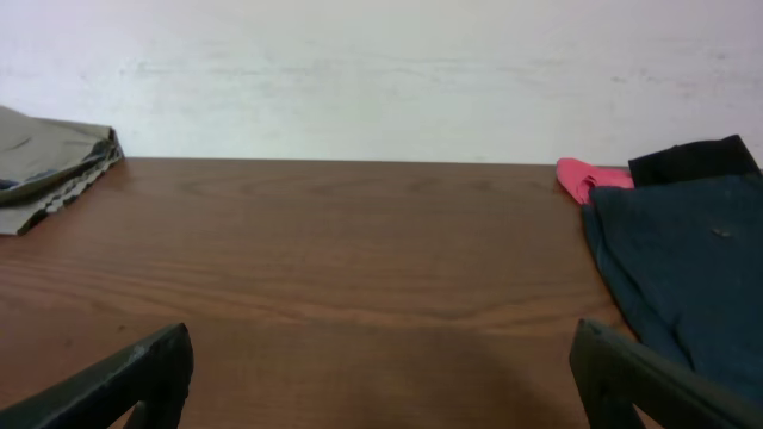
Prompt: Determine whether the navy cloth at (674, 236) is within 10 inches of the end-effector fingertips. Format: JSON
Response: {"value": false}

